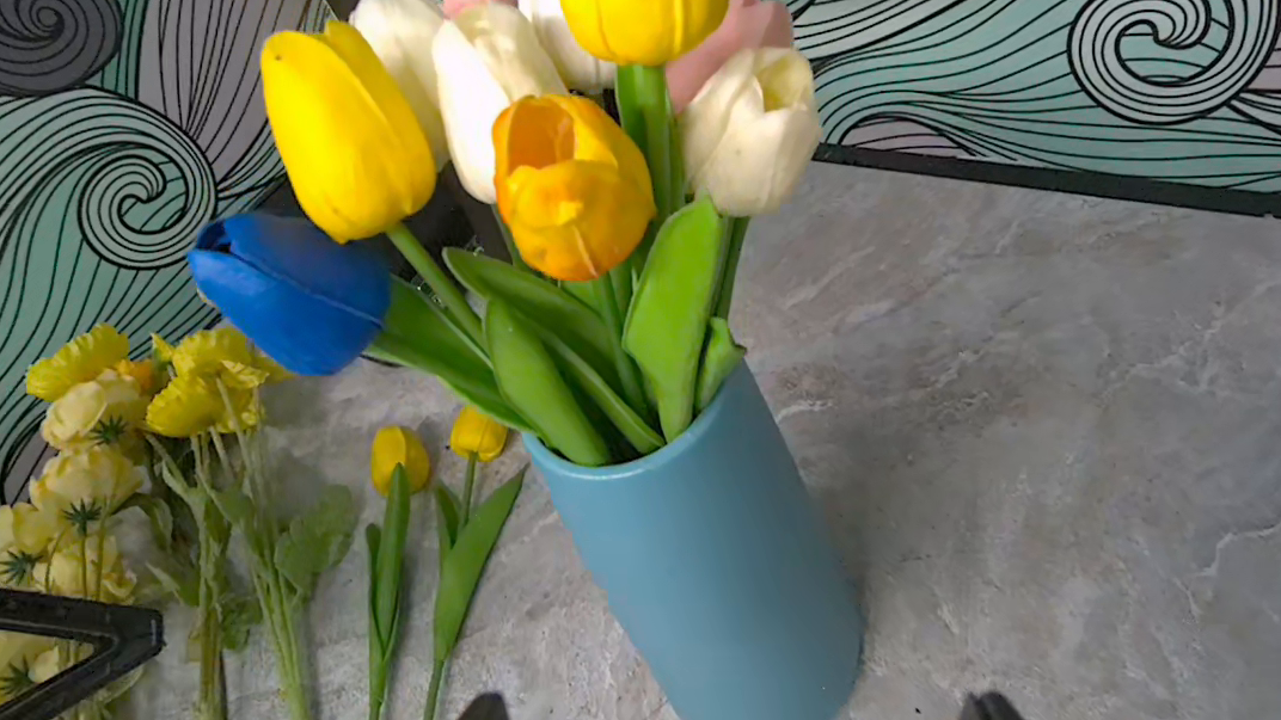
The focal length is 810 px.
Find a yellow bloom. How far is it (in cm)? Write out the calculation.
Location: (572, 167)
Edges: (571, 95), (578, 281)
Span in the image = √((578 - 571)² + (281 - 95)²) = 186 px
Actual span ≈ 3.6 cm
Depth = focal length × actual span / span in the image = 810 × 3.6 / 186 = 15.7 cm
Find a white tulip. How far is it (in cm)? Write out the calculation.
Location: (747, 123)
Edges: (736, 54), (766, 212)
Span in the image = √((766 - 736)² + (212 - 54)²) = 161 px
Actual span ≈ 3.4 cm
Depth = focal length × actual span / span in the image = 810 × 3.4 / 161 = 17.1 cm
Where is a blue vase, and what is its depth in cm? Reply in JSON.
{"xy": [699, 536], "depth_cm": 26.3}
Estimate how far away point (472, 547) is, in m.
0.48
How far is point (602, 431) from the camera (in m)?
0.24
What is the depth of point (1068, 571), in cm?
40.1
